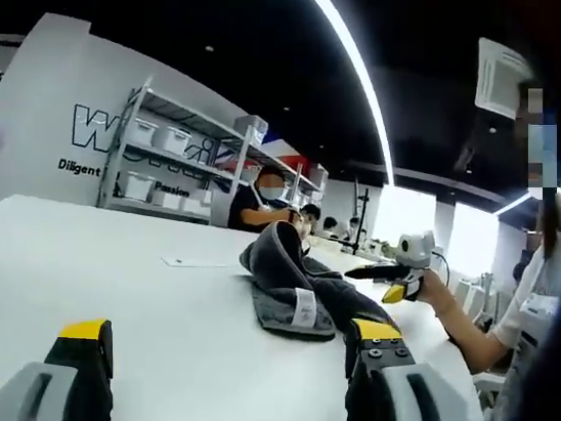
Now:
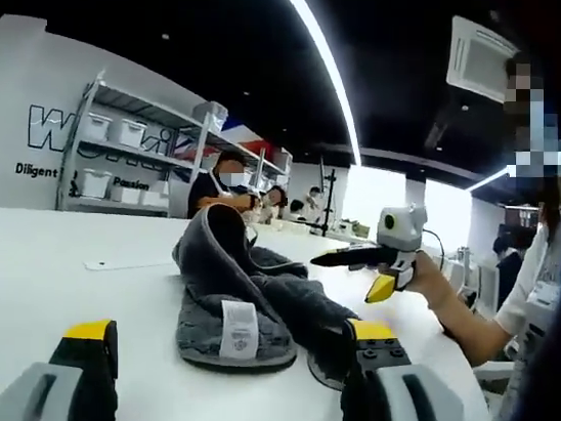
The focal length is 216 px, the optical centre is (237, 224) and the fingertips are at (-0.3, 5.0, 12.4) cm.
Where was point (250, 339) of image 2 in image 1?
[311, 314]
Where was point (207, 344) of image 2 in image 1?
[284, 317]
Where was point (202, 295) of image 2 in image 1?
[270, 288]
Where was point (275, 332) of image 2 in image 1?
[324, 314]
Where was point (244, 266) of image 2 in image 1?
[301, 270]
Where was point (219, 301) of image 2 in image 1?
[286, 292]
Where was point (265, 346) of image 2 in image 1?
[319, 321]
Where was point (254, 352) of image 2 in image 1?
[313, 323]
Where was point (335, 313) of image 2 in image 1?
[363, 303]
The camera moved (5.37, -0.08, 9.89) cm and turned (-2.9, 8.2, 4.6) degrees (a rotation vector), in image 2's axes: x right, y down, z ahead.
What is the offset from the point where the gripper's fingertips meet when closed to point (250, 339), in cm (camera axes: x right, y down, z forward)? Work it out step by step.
Match in image 1: (311, 314)
Lens distortion: significant, but it mostly cancels in the depth
Corrected for the turn = (311, 314) rotated by (2.9, -8.2, -4.6) degrees = (283, 294)
Shift in y = 294 - 339 = -45 px
Pixels from centre = 294 - 224 = 70 px
Depth = (focal length * move down - pixels from centre * move ahead) / shift = (216 * (-0.08) - 70 * 9.89) / (-45) = (-17.28 - 692.3) / (-45) = -709.58 / (-45) = 15.8 cm
Right of the camera: about 1.1 cm
Down from the camera: about 9.4 cm
Offset = (right, down, depth) - fingertips = (1.1, 9.4, 15.8) - (-0.3, 5.0, 12.4) = (1.4, 4.4, 3.4) cm
Between the fingers? no
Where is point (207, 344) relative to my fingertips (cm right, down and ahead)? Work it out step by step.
Match in image 1: (284, 317)
Lens distortion: too large to triangulate
Estimated depth: about 15.7 cm
Right of the camera: about -2.5 cm
Down from the camera: about 9.9 cm
Offset = (right, down, depth) - fingertips = (-2.5, 9.9, 15.7) - (-0.3, 5.0, 12.4) = (-2.2, 4.9, 3.3) cm
Between the fingers? no
